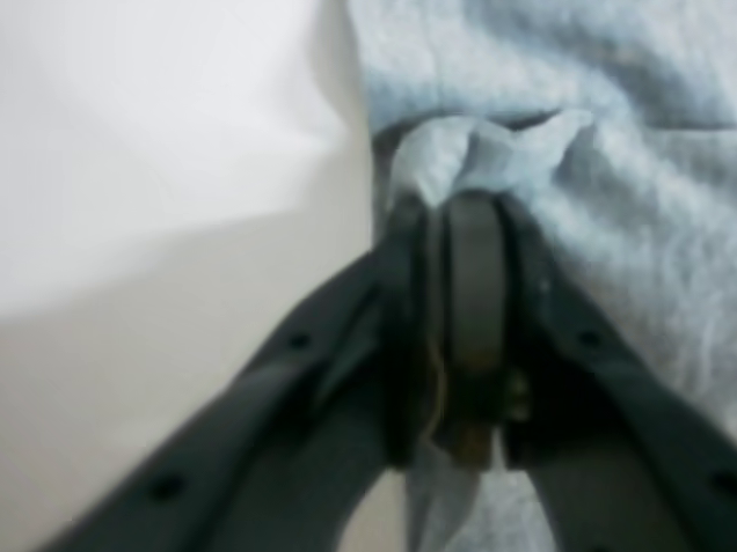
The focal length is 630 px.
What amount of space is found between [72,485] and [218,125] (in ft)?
0.280

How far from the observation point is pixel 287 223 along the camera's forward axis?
0.123m

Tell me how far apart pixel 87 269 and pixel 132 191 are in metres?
0.020

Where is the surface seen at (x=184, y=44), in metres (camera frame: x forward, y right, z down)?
(0.123, -0.034, -0.043)

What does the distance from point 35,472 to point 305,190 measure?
0.293ft

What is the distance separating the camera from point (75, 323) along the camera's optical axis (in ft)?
0.459

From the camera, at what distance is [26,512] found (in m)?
0.151

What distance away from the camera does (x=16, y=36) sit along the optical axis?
13.4 cm

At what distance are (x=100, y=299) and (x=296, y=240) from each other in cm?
4.5

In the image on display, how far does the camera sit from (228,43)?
12.1cm

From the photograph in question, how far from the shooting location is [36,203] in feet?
0.452

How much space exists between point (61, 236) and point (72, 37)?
0.039 m

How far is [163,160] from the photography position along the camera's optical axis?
12.8 cm

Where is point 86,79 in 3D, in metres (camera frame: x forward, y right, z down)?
(0.130, -0.054, -0.038)

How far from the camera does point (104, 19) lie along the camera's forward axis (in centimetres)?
12.7

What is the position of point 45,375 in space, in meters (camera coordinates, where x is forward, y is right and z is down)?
(0.144, -0.067, 0.021)

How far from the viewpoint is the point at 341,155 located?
118mm
